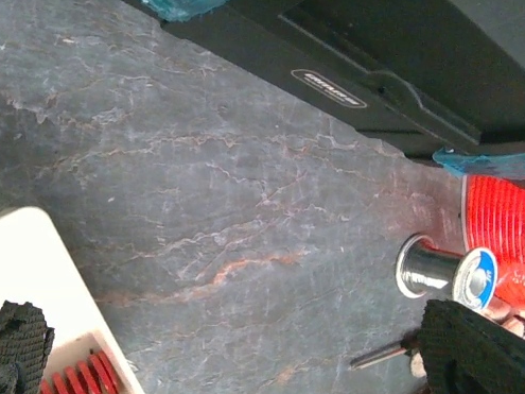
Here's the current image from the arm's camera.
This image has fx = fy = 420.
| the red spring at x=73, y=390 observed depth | 24 cm |
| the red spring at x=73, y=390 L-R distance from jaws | left: 10 cm |
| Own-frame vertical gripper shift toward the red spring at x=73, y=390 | down |
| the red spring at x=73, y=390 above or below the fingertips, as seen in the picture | below |
